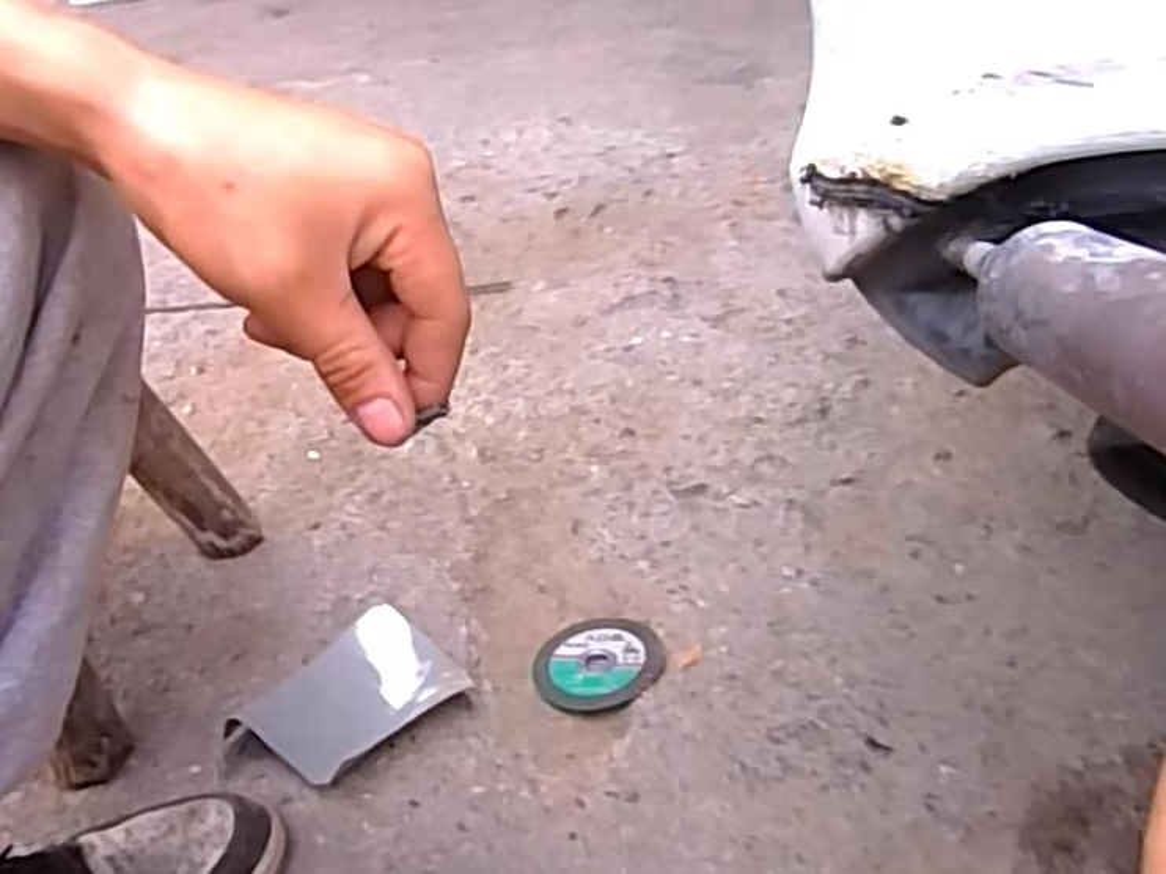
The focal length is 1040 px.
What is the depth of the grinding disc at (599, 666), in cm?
68.9
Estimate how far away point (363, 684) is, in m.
0.64
